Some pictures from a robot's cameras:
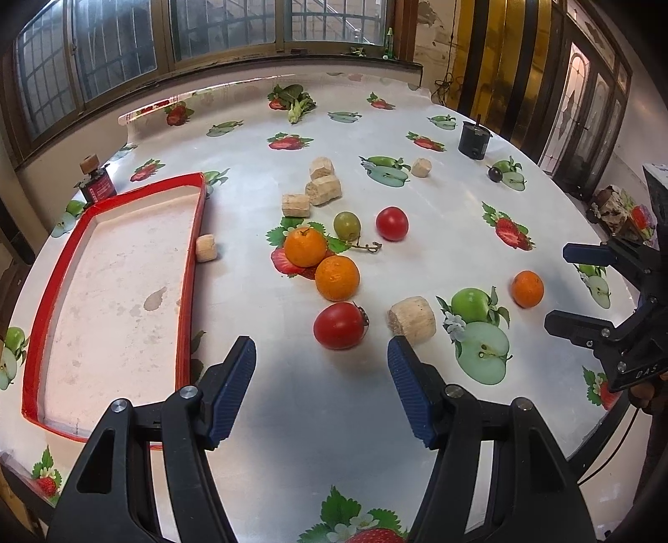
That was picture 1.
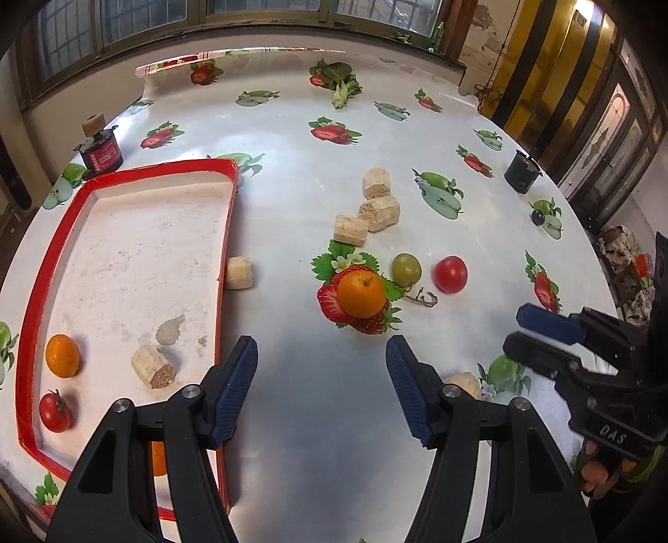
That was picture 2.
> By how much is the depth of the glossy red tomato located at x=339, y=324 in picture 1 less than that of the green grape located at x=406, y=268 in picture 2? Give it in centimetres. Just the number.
3.7
